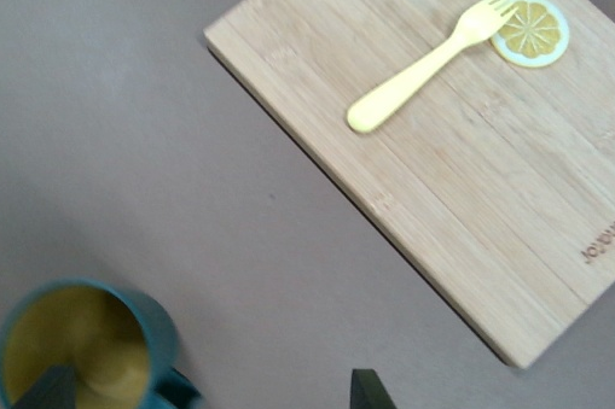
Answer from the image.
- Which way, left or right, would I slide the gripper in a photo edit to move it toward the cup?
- left
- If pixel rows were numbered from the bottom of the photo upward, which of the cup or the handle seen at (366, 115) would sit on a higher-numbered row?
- the handle
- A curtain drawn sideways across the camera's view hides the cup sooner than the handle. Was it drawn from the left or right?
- left
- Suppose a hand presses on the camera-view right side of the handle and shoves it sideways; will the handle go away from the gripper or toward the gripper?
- toward the gripper
